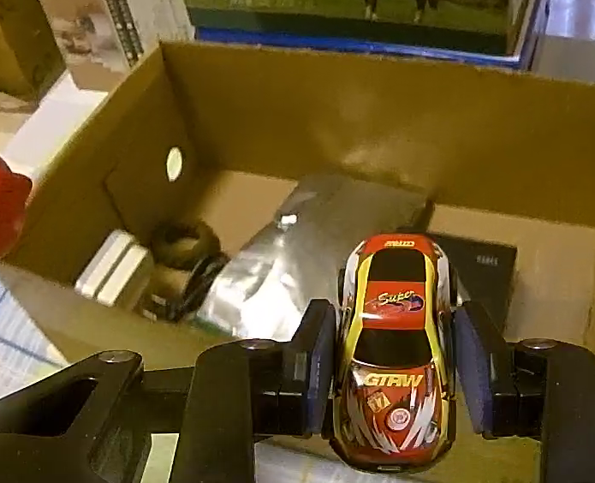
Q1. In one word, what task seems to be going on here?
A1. Pick-and-place

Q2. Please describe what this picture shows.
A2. A black gripper holds a red and yellow toy car in front of an open cardboard box containing a silvery bag, a white object and some dark items.

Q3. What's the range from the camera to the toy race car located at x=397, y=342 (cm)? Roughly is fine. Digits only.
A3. 13

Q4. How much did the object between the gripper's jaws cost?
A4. I can't tell its price from the photo.

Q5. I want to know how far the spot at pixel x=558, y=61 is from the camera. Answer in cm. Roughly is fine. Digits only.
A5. 56

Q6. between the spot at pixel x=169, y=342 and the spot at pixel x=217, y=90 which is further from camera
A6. spot at pixel x=217, y=90

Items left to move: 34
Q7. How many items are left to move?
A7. There are 34 items left to move.

